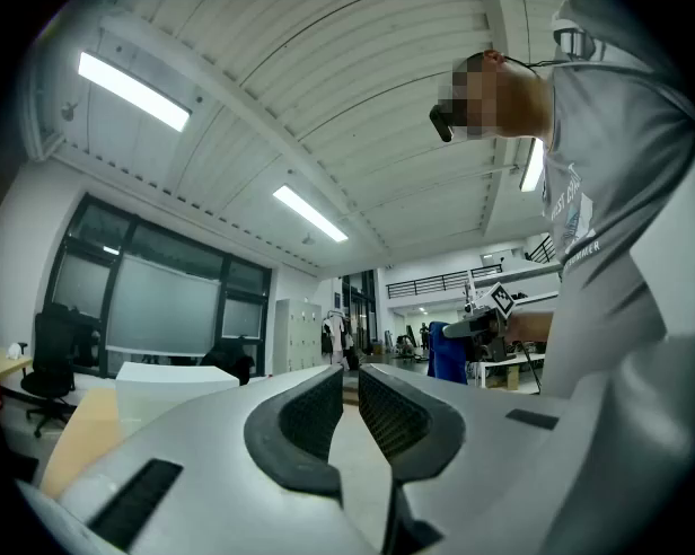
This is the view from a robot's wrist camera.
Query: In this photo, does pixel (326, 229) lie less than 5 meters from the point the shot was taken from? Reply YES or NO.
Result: YES
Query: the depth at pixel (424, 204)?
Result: 2.27 meters
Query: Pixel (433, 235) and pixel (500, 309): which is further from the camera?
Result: Pixel (433, 235)
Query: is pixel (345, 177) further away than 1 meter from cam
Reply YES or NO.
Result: YES
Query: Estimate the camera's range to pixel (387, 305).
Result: 7.52 meters
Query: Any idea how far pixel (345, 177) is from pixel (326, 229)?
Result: 0.70 meters
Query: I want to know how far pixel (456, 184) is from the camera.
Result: 1.85 meters
